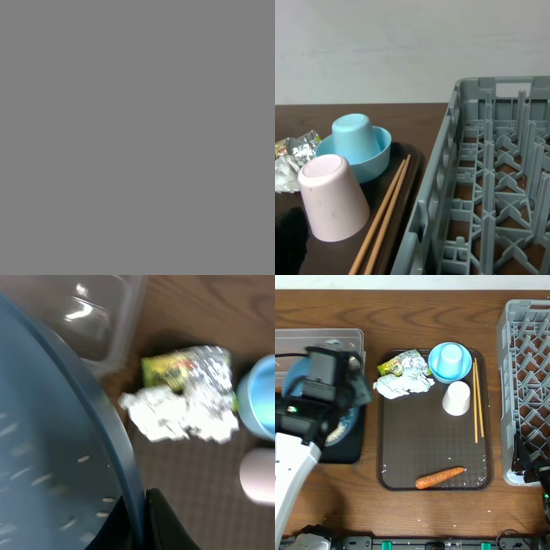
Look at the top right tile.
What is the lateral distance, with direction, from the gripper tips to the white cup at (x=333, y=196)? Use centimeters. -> About 10 centimeters to the left.
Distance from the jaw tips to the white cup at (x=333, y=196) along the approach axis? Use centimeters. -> Approximately 14 centimeters.
